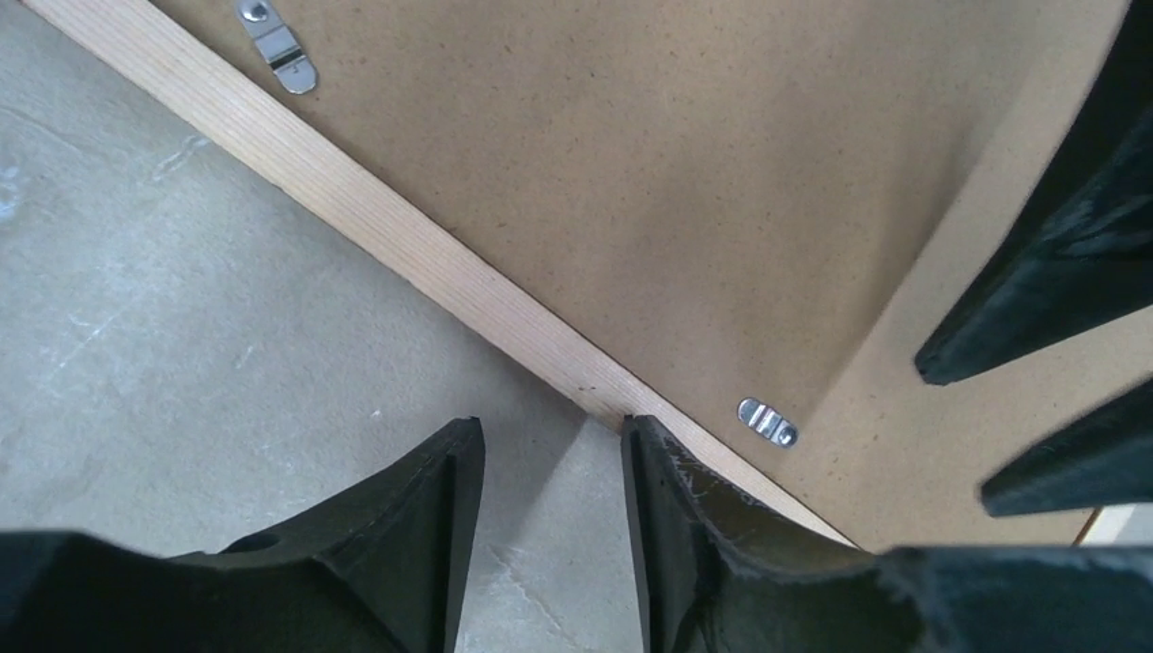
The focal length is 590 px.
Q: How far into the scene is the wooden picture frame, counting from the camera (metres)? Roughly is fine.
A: 0.12
